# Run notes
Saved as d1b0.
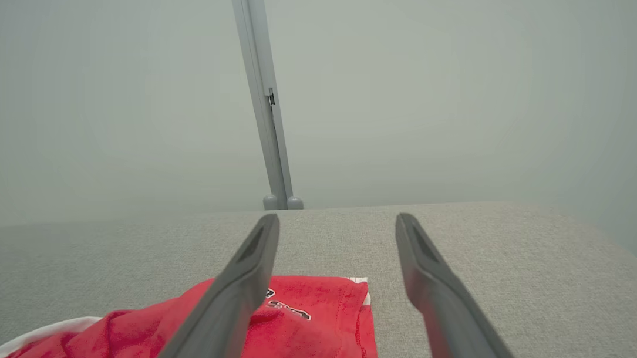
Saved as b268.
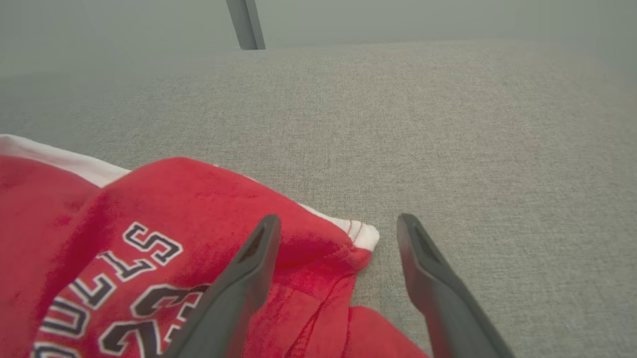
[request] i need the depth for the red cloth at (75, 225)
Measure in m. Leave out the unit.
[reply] 0.107
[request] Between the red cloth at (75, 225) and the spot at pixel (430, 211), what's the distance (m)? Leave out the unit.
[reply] 0.161
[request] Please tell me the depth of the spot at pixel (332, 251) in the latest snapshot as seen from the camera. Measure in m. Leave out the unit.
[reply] 0.125
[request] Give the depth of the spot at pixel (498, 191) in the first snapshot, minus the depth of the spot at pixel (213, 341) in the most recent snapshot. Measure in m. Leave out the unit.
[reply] 0.599
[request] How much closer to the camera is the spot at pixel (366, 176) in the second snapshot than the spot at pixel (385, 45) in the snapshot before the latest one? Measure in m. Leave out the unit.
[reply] 0.388
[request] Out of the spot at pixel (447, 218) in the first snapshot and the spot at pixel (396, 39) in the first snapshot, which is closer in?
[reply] spot at pixel (447, 218) in the first snapshot
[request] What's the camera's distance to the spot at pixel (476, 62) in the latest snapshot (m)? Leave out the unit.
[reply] 0.281
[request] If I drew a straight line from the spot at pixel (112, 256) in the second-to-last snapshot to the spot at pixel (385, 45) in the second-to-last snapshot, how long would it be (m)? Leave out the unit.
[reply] 0.562
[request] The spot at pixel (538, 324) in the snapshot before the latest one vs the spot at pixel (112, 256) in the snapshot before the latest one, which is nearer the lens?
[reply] spot at pixel (538, 324) in the snapshot before the latest one
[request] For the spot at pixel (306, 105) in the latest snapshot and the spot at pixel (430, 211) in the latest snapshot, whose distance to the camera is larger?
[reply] spot at pixel (306, 105) in the latest snapshot
